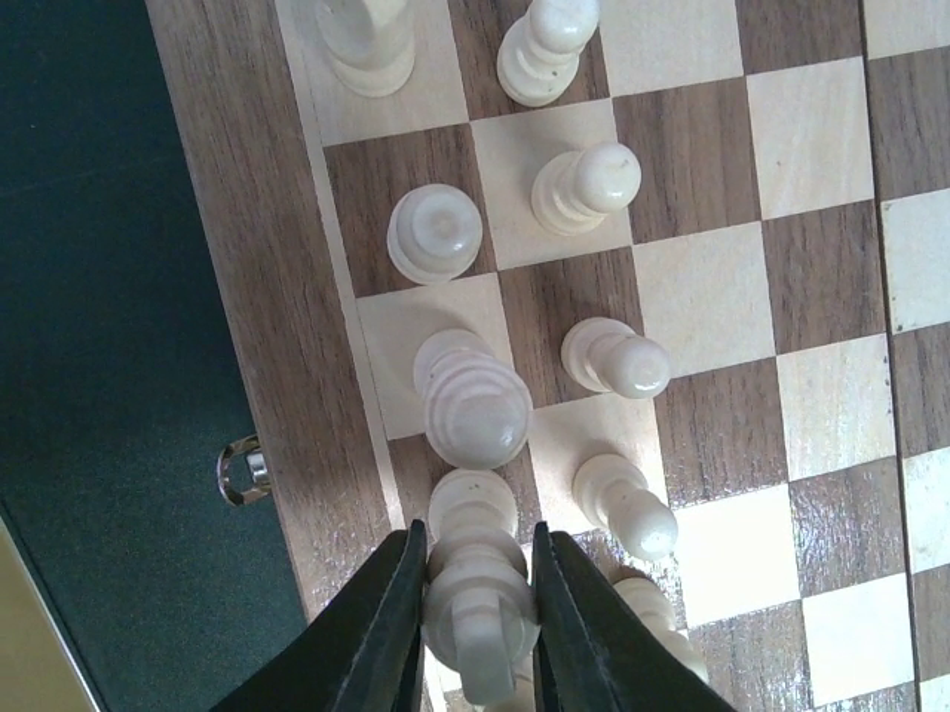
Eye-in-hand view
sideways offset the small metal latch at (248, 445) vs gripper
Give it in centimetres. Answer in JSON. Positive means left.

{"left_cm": 5.3}

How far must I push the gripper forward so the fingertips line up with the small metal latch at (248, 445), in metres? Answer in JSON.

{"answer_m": 0.037}

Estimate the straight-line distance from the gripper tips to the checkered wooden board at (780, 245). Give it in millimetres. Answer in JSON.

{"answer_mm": 94}

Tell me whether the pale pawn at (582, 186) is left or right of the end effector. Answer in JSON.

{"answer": "right"}

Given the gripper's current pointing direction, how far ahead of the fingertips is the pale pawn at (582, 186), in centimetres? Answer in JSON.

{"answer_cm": 2.8}

